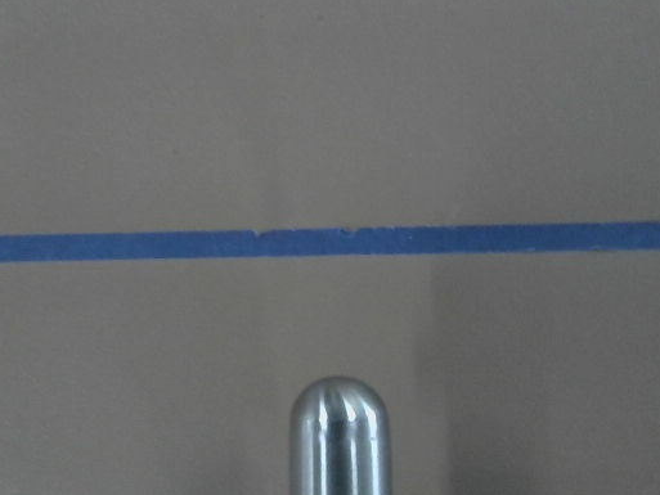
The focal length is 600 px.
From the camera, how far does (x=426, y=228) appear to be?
0.701 ft

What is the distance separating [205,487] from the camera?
213 mm

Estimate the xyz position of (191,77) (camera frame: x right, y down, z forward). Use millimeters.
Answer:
(-50, -62, 214)

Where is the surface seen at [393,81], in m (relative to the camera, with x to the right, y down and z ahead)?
(0.022, -0.059, 0.214)

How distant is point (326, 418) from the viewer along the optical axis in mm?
154

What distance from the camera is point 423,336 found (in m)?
0.213

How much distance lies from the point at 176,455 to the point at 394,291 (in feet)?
0.319

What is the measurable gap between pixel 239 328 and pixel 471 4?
142 millimetres

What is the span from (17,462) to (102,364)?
0.047 metres

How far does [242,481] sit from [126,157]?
0.405 ft

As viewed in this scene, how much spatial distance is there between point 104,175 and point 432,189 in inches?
4.66

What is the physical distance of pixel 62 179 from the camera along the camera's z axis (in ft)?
0.701

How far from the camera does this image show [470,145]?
0.214m

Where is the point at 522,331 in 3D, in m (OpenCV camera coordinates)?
(0.067, 0.029, 0.213)

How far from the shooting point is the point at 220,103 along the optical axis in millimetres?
214

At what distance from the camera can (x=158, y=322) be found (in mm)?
213

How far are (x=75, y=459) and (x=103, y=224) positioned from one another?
0.281 ft

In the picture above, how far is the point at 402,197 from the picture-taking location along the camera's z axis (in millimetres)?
214
